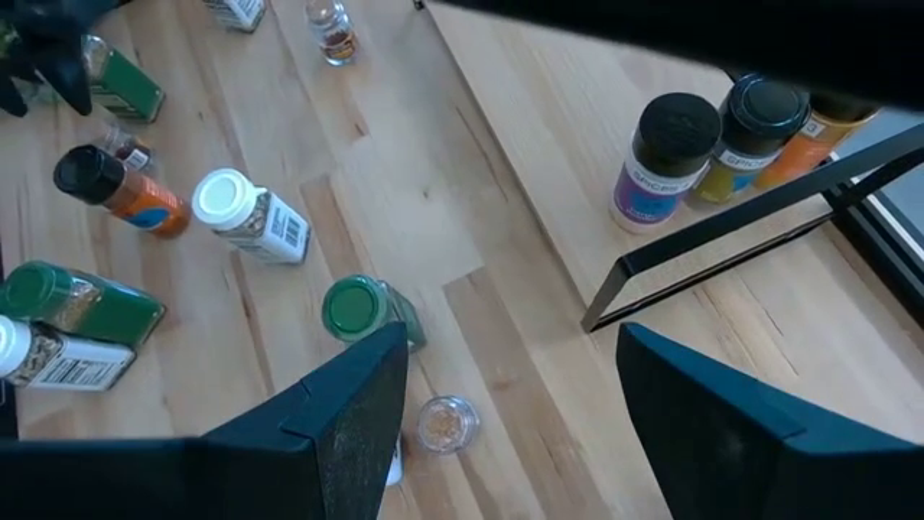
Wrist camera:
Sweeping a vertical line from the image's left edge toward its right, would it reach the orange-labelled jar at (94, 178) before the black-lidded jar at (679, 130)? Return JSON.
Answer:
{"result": "yes"}
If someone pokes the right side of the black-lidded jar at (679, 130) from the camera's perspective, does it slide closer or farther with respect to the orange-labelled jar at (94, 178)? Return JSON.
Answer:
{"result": "closer"}
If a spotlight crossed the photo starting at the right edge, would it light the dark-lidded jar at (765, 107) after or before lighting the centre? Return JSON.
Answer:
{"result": "before"}
